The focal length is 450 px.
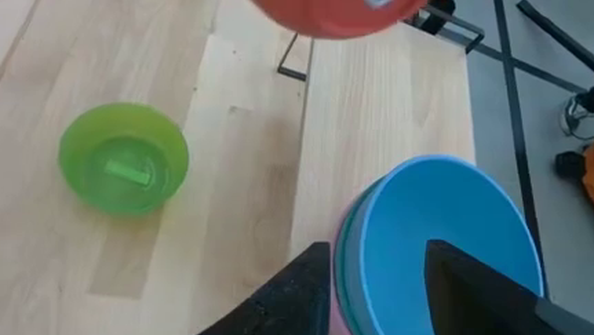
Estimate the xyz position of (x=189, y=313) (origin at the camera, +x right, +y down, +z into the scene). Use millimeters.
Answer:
(-106, 145, 447)

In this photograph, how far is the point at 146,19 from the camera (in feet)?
1.906

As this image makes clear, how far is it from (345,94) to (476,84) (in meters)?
1.866

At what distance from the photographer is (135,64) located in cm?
54.8

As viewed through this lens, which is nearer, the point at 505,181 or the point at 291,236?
the point at 291,236

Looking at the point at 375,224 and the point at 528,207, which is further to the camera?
the point at 528,207

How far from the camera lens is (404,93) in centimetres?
47.6

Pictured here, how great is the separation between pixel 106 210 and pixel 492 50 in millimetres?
2284

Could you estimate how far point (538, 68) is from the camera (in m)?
2.381

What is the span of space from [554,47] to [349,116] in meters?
2.651

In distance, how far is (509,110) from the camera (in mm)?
2099

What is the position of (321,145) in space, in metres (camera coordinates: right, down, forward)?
(0.023, -0.020, 0.410)

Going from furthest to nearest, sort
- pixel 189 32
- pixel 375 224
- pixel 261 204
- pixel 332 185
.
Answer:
pixel 189 32, pixel 261 204, pixel 332 185, pixel 375 224

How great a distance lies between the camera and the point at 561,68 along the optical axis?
2.474 metres

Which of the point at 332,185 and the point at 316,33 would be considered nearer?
the point at 316,33

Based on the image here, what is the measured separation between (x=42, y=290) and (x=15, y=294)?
0.78 inches

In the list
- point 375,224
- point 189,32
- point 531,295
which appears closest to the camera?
point 531,295

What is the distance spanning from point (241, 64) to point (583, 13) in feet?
10.067

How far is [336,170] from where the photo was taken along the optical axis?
40.3cm

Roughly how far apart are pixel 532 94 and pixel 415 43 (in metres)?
2.033

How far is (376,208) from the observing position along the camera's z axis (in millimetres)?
323

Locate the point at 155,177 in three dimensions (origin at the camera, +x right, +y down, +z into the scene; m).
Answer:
(-0.151, 0.011, 0.493)

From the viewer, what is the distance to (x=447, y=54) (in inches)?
20.87
